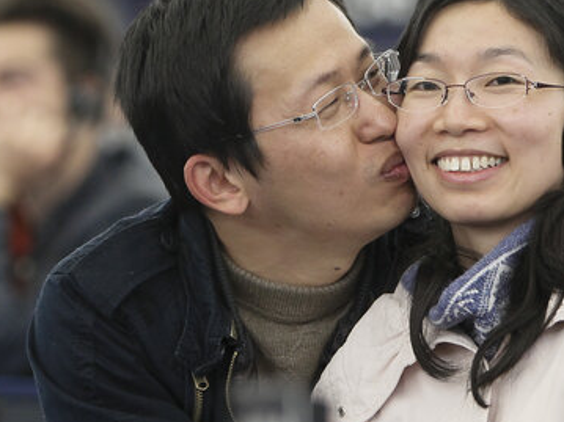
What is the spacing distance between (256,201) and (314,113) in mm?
143

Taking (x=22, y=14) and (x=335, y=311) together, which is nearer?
(x=335, y=311)

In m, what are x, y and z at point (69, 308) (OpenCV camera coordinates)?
(-0.25, 0.12, 4.78)

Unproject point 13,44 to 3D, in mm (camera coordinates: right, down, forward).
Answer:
(-519, -322, 7709)

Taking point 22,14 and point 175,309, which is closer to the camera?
point 175,309

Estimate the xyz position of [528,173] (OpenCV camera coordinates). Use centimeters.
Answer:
(27, -4, 433)

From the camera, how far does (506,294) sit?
13.9 ft

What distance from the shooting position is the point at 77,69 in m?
7.70

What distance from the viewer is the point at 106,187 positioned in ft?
24.4

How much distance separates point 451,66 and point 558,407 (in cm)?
55

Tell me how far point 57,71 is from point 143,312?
299 cm

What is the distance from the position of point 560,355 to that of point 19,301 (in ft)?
10.8

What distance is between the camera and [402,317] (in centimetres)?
447

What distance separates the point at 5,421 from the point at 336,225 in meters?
1.21

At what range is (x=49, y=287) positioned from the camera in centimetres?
483

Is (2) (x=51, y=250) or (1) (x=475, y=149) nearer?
(1) (x=475, y=149)

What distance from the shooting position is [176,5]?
4.79m

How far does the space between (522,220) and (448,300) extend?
0.20 metres

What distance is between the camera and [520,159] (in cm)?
434

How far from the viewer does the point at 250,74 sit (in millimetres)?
4764

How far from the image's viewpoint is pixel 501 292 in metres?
4.22
